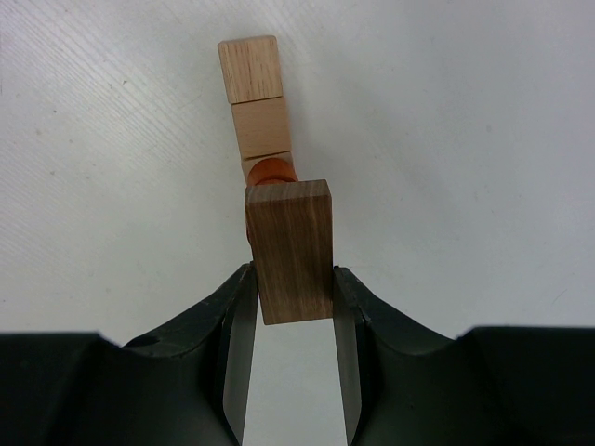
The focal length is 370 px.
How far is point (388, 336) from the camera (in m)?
0.074
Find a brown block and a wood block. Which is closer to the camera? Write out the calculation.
Brown block: pixel (261, 121), depth ≈ 19.8 cm
Wood block: pixel (290, 214), depth ≈ 12.7 cm
Compare the depths: 12.7 < 19.8
Answer: wood block
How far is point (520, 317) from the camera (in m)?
0.349
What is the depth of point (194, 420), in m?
0.065
